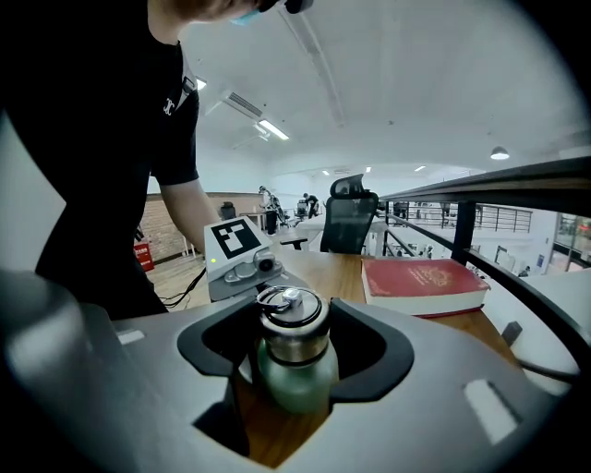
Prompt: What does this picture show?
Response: A wide-angle gripper view shows a green bottle with a metal lid between two dark jaws on a wooden table, with a thick red book, an office chair and a person in a black shirt nearby.

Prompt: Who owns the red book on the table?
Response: The photo doesn't show who owns the book.

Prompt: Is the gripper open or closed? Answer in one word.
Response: Open

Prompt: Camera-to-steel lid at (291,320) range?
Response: I'd estimate 7.6 cm.

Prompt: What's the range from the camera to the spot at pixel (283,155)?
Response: 442.3 cm.

